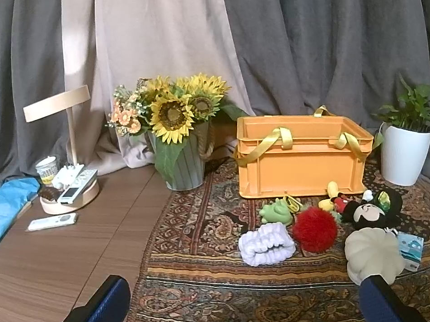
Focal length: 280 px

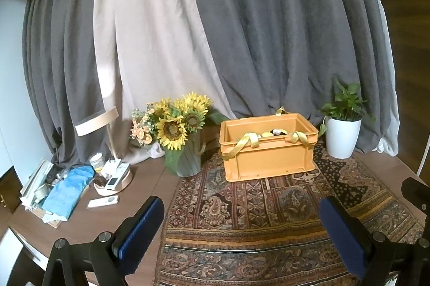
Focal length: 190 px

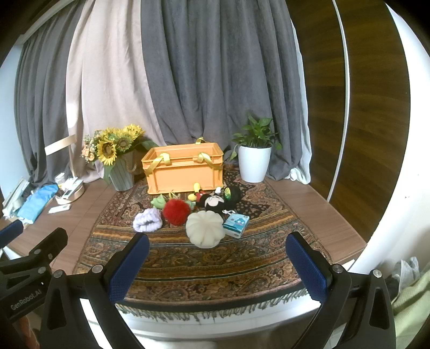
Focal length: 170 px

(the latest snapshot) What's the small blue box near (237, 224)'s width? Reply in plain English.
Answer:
My estimate is 0.058m.
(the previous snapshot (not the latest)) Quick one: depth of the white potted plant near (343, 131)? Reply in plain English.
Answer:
Estimated at 0.577m.
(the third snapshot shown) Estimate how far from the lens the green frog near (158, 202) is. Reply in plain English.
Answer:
Maybe 0.510m.
